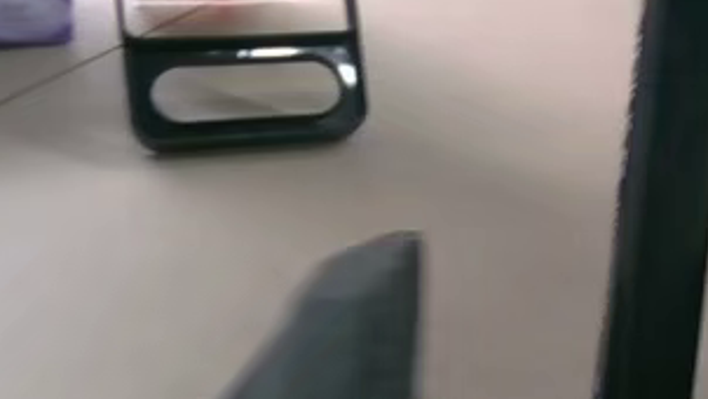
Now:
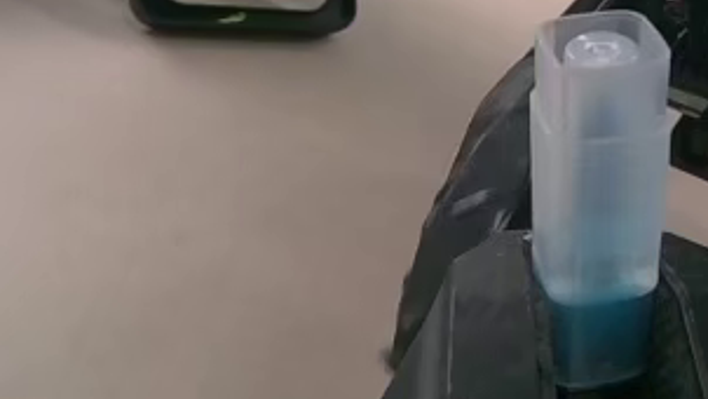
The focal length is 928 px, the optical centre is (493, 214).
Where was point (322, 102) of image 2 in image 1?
[329, 202]
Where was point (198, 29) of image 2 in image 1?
[201, 146]
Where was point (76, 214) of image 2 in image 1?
[31, 339]
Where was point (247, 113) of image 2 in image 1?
[244, 222]
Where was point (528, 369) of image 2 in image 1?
on the gripper
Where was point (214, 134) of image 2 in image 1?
[203, 246]
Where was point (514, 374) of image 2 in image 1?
on the gripper
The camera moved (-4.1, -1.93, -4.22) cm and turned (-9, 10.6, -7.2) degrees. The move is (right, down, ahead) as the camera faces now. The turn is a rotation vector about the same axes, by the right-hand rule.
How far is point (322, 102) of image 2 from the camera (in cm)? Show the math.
In image 1: (329, 202)
Lens distortion: small
With the camera's turn undone = (329, 202) rotated by (9, -10.6, 7.2) degrees = (152, 17)
Shift in x = 152 - 322 = -170 px
Pixels from centre = 152 - 493 = -341 px
Depth = (focal length · move right - pixels from centre · move ahead) / shift = (928 · (-4.1) - (-341) · (-4.22)) / (-170) = (-3804.8 - 1439.02) / (-170) = -5243.82 / (-170) = 30.8 cm
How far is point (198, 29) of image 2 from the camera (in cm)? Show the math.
In image 1: (201, 146)
Lens distortion: small
With the camera's turn undone = (201, 146) rotated by (9, -10.6, 7.2) degrees = (9, -68)
Shift in x = 9 - 198 = -189 px
Pixels from centre = 9 - 493 = -484 px
Depth = (focal length · move right - pixels from centre · move ahead) / shift = (928 · (-4.1) - (-484) · (-4.22)) / (-189) = (-3804.8 - 2042.48) / (-189) = -5847.28 / (-189) = 30.9 cm
